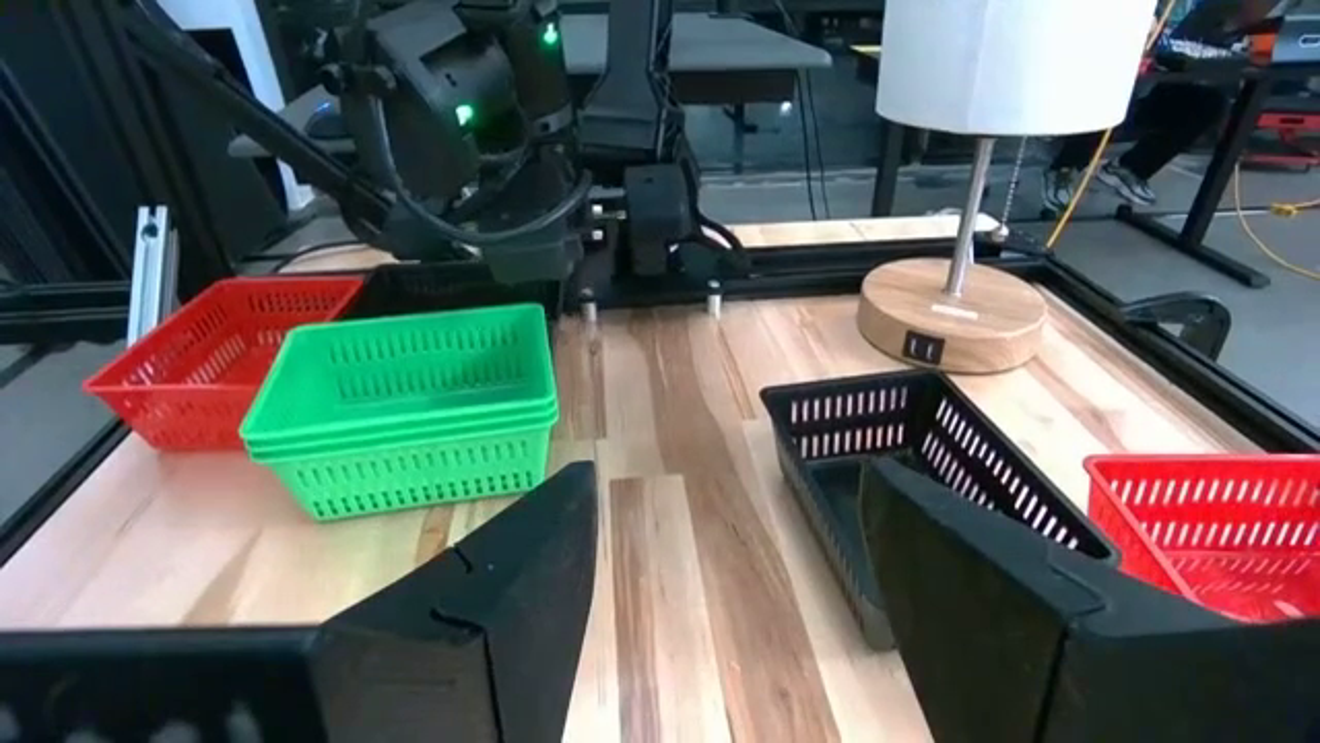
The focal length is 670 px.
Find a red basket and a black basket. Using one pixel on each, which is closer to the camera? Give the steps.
Red basket: pixel (180, 389), depth ~ 37.8 cm
Black basket: pixel (409, 287), depth ~ 54.3 cm
Depths: 37.8 < 54.3
Answer: red basket
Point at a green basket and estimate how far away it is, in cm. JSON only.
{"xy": [415, 372], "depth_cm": 44.8}
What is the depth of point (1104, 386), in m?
0.469
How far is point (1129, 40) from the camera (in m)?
0.384
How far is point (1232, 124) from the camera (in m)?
2.581
